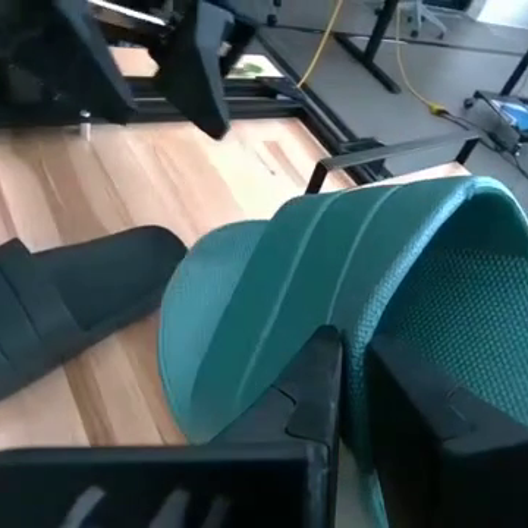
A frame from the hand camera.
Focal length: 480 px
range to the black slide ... 31.2 cm
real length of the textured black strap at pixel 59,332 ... 9.1 cm
